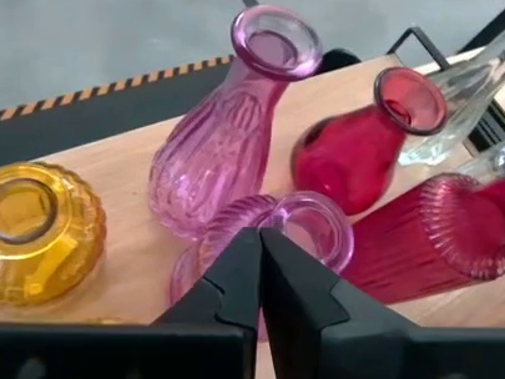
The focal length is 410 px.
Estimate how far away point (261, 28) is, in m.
0.144
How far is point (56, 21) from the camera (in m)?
1.534
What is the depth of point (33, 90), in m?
1.385
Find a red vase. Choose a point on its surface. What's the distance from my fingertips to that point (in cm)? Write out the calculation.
Where the fingertips would meet: pixel (263, 246), depth: about 11.0 cm
Red vase: pixel (435, 239), depth: about 19.6 cm
Forward = object depth - fingertip depth = 19.6 - 11.0 = 8.6 cm
Right of the fingertips: about 9.3 cm
Down from the fingertips: about 1.2 cm
Straight-line distance = sqrt(forward^2 + right^2 + down^2) = sqrt(8.6^2 + 9.3^2 + 1.2^2) = 12.7 cm
